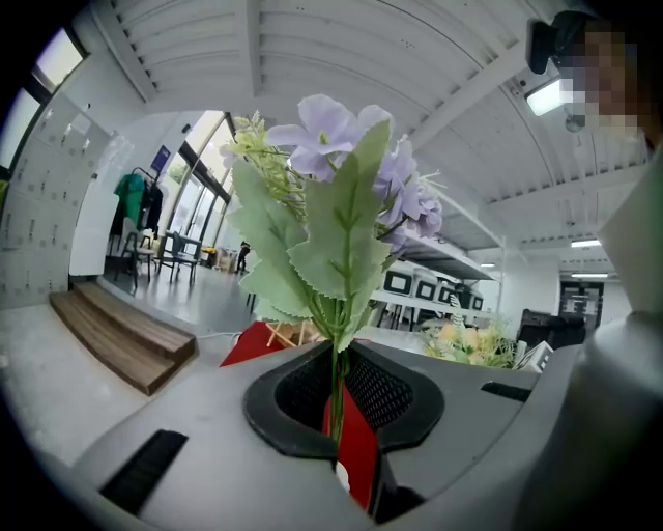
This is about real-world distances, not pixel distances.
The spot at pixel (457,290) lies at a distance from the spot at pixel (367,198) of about 1.8 meters.
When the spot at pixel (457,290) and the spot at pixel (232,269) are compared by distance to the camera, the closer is the spot at pixel (457,290).
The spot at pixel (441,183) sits 1.8 meters from the camera.
